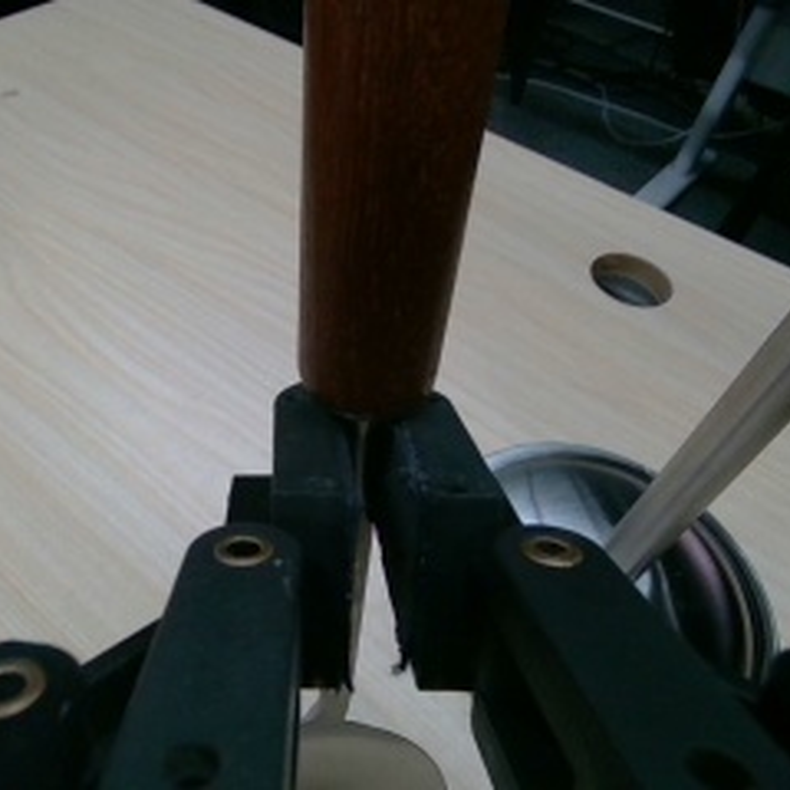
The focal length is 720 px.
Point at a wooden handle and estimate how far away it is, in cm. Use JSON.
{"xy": [399, 54], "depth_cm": 6.6}
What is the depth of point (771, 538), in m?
0.325
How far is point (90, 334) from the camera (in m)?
0.384
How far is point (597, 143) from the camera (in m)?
1.707
